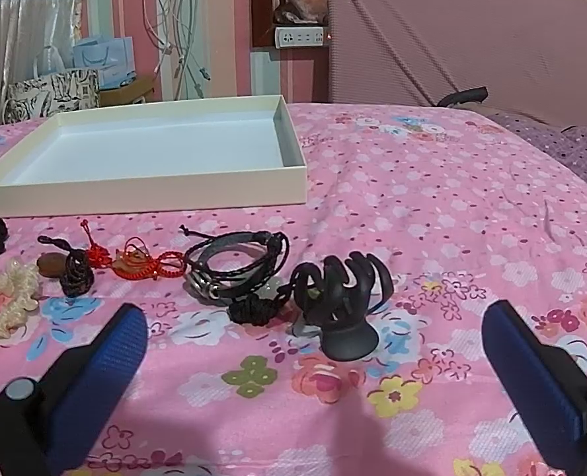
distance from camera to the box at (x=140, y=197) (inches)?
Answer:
12.4 inches.
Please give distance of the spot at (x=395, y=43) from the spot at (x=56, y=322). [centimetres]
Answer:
106.9 centimetres.
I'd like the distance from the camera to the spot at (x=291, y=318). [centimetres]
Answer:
22.8 centimetres.
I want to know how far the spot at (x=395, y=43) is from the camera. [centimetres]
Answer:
100.3 centimetres.
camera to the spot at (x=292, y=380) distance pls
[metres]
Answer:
0.190 metres.
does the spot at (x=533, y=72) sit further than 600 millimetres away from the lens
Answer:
Yes.
